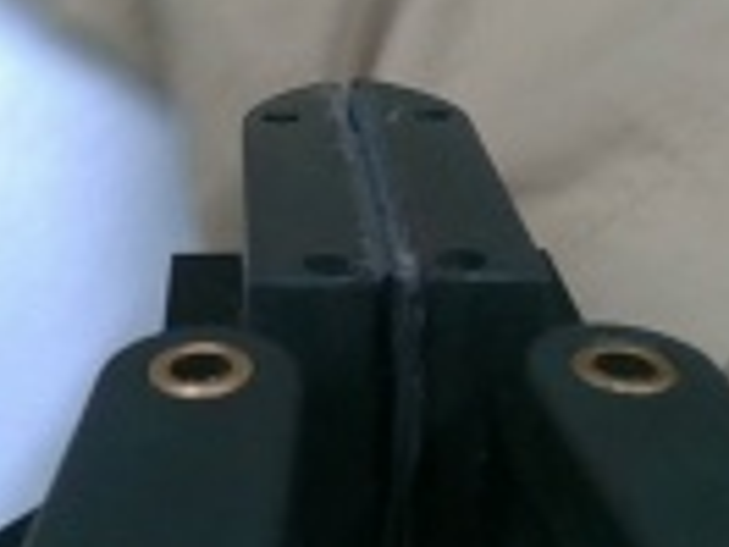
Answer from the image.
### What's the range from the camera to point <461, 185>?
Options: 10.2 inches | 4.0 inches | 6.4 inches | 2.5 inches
4.0 inches

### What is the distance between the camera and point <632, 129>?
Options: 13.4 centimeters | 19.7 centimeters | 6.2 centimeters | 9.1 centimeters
13.4 centimeters

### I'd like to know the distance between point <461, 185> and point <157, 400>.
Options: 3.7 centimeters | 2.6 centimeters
3.7 centimeters

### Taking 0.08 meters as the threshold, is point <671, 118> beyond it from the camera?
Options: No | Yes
Yes

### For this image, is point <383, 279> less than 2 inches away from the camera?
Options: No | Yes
No

